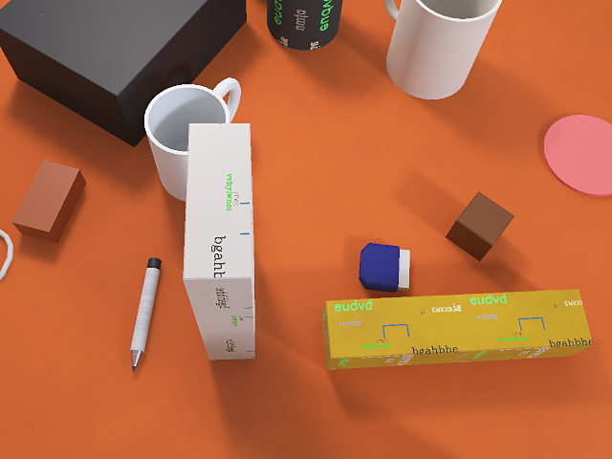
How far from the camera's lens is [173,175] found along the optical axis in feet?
1.702

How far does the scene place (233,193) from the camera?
0.357m

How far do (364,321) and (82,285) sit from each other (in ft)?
0.764

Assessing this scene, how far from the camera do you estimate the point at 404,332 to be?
48.0 cm

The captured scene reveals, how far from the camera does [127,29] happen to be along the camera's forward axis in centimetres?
53.7

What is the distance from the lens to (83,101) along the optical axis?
0.556 meters

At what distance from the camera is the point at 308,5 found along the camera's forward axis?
0.576 meters

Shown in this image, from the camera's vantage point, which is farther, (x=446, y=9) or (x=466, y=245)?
(x=446, y=9)

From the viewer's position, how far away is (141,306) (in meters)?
0.505

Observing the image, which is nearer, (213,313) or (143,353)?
(213,313)

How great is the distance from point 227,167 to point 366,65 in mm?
318

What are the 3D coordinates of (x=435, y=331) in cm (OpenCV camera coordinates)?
(9.9, 7.8, 48.2)

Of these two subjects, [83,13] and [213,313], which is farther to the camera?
[83,13]

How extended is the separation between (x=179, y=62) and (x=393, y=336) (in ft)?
1.005

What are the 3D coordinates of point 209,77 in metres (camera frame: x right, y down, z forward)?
(-0.094, -0.148, 0.616)

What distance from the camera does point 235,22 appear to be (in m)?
0.627

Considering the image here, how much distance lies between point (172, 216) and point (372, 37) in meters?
0.280

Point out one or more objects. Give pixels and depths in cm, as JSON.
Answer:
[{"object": "pen", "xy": [144, 310], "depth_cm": 50.3}, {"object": "box", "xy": [453, 328], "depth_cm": 48.4}]
